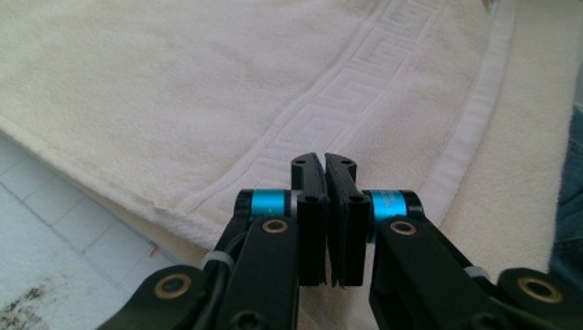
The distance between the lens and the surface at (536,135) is 174 millimetres.
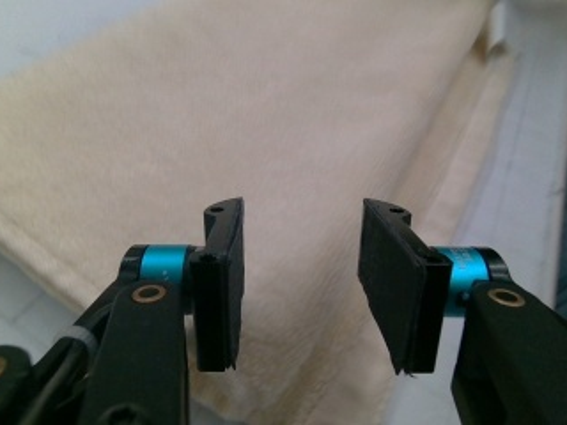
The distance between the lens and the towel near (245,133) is 194 millimetres.
